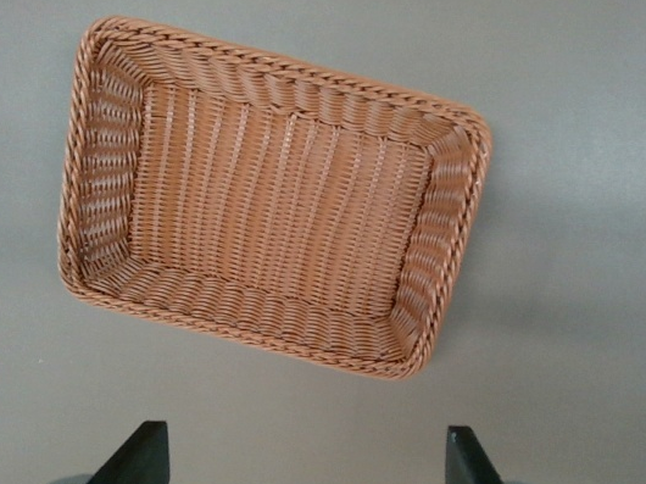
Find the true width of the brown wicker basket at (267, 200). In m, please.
About 0.244 metres, judging by the image.
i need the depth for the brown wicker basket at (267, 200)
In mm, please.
The depth is 454 millimetres.
